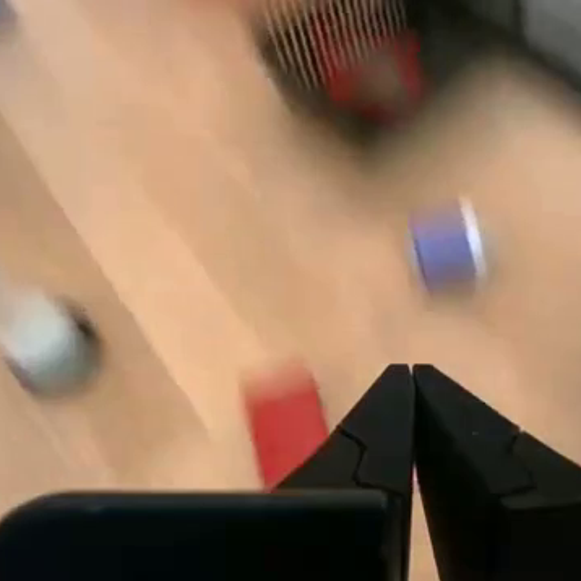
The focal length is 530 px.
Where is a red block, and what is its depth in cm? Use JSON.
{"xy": [283, 404], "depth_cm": 24.3}
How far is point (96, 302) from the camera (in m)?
0.291
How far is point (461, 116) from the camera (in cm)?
33.6
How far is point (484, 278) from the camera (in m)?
0.283
